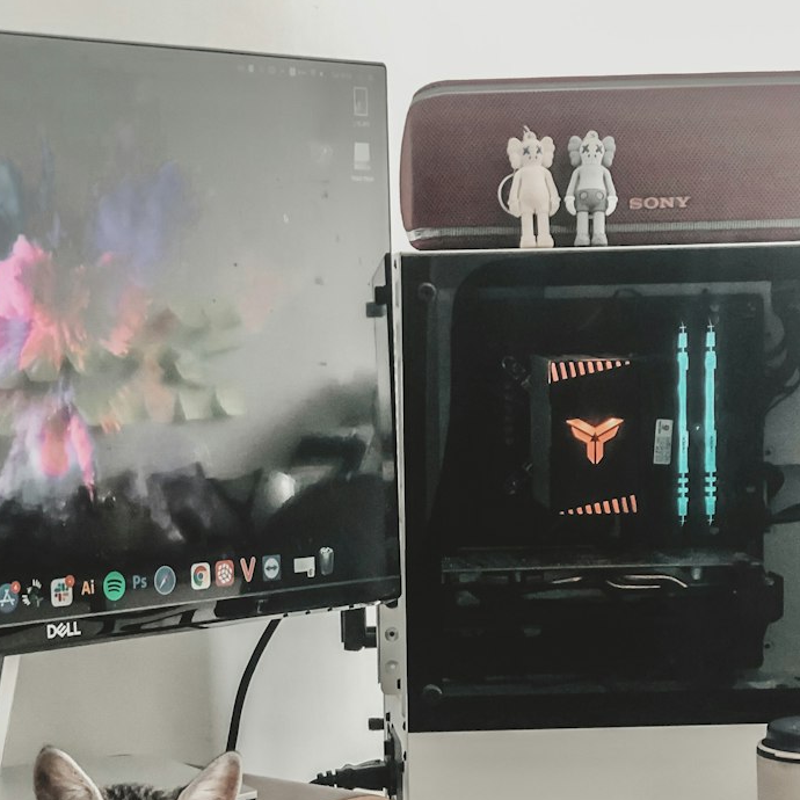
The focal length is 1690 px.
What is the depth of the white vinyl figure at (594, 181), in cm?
122.7
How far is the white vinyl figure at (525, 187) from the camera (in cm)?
122.0
